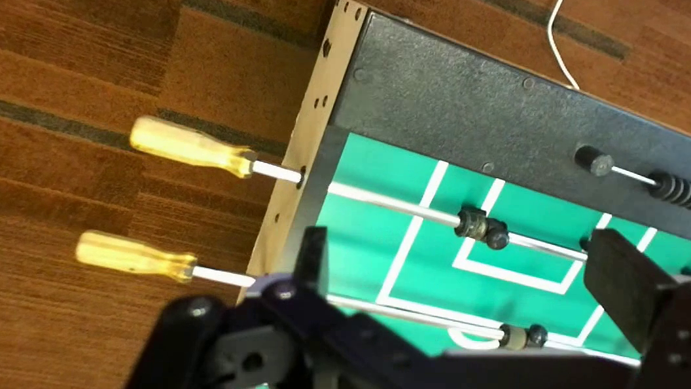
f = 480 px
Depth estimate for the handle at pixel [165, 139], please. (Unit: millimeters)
486
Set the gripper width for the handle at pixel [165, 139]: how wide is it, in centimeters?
3.6
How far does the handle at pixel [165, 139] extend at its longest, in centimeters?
12.0
